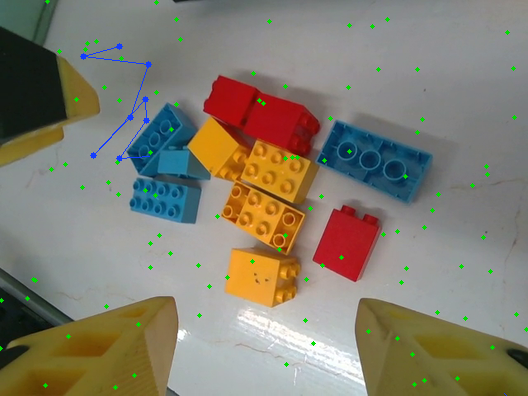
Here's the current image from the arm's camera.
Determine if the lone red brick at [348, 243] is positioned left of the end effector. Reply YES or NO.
NO
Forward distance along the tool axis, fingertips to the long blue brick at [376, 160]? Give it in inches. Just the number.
4.9
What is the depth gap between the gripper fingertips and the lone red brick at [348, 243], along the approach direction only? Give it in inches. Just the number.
4.1
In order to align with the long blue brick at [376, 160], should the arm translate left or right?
right
